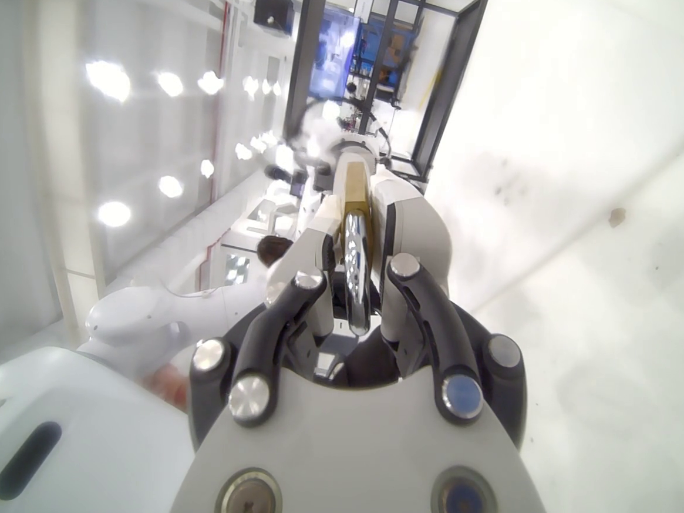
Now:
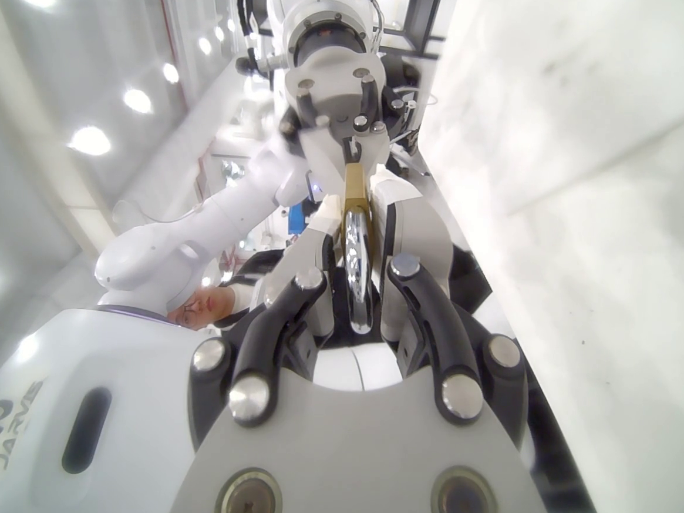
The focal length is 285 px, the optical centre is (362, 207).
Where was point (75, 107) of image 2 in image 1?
[112, 181]
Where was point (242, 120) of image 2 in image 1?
[260, 216]
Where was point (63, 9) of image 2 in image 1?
[130, 103]
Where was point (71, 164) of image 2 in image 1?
[87, 230]
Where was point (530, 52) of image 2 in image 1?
[489, 176]
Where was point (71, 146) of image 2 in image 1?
[95, 214]
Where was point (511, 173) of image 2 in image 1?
[477, 273]
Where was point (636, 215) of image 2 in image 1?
[566, 304]
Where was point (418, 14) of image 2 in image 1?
[423, 149]
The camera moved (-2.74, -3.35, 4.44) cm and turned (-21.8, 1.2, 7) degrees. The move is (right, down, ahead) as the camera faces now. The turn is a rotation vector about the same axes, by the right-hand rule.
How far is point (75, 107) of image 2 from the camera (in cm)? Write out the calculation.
Same point in image 1: (112, 181)
Lens distortion: too large to triangulate
Estimated depth ≈ 269.0 cm
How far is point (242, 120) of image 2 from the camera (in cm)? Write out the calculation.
Same point in image 1: (260, 216)
Lens distortion: small
Corrected for the turn = (260, 216) rotated by (21.8, -1.2, -7) degrees = (242, 117)
Parallax in y = 117 − 120 = -3 px, too small to triangulate
Estimated depth ≈ 502.4 cm
